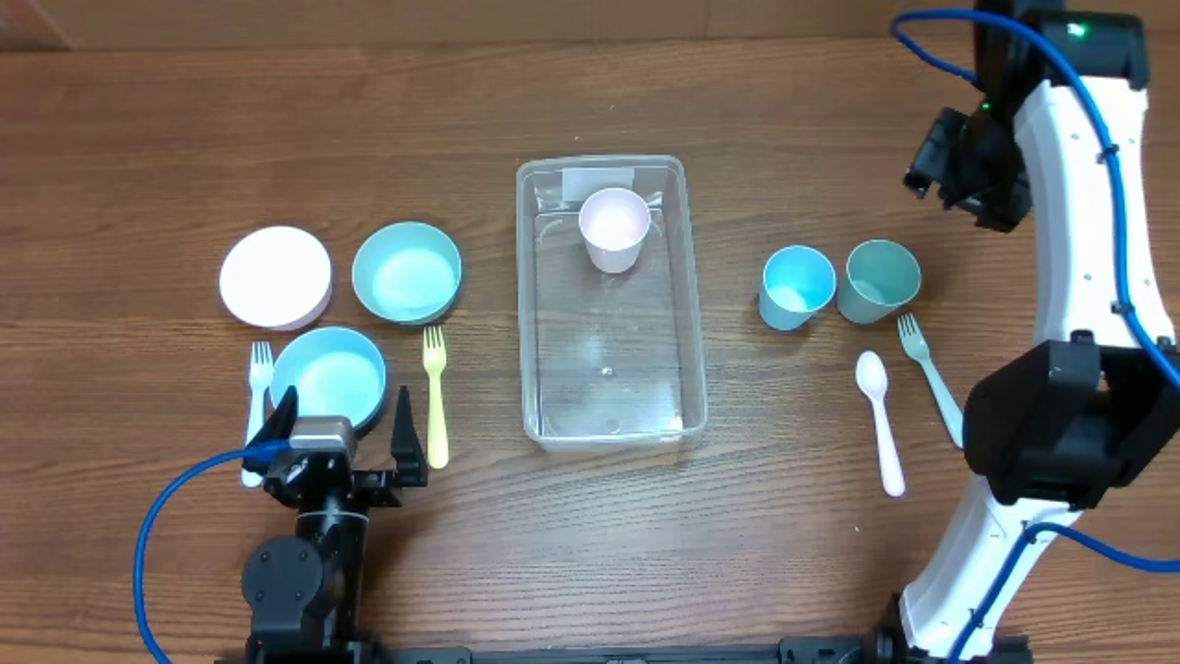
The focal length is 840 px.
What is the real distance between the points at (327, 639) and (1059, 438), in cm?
51.1
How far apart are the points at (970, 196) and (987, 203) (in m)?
0.01
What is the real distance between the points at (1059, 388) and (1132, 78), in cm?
21.5
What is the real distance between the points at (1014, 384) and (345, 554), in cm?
50.1
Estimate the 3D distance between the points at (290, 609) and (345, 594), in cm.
8.7
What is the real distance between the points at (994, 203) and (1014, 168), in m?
0.04
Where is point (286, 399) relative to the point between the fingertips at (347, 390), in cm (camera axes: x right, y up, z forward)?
-4.8, -0.7, -1.8
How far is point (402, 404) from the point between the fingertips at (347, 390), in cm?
6.0
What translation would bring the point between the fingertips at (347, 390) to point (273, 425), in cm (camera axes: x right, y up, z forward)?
-5.1, -2.7, -4.1
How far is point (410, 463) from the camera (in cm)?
71.2
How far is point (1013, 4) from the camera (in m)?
0.62
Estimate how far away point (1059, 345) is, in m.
0.47
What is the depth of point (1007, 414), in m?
0.52
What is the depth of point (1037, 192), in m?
0.55
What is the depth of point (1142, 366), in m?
0.50
